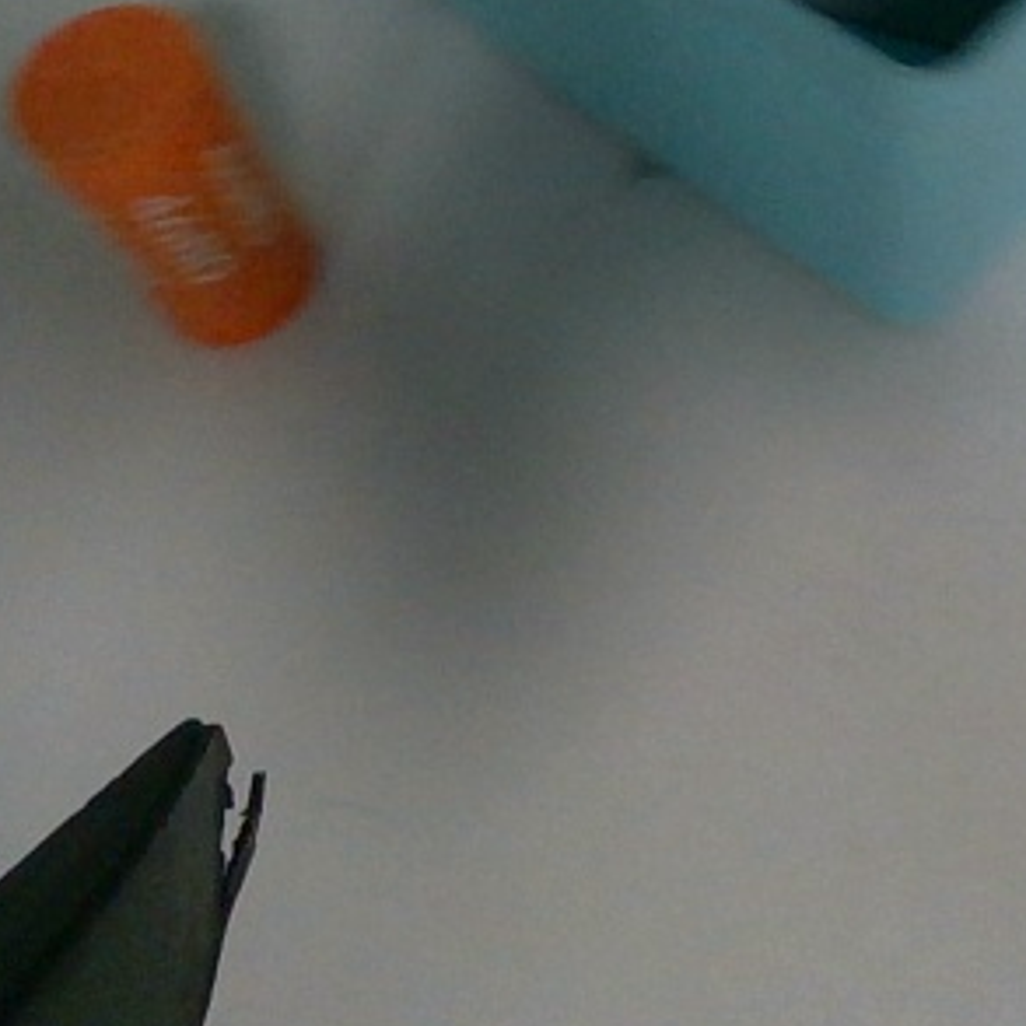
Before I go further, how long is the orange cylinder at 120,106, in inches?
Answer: The span of the orange cylinder at 120,106 along its longest direction is 3.6in.
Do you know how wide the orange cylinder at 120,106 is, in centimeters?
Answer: Measured across, the orange cylinder at 120,106 comes to 4.0cm.
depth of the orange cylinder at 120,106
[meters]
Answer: The estimated depth of the orange cylinder at 120,106 from the camera is 0.302m.
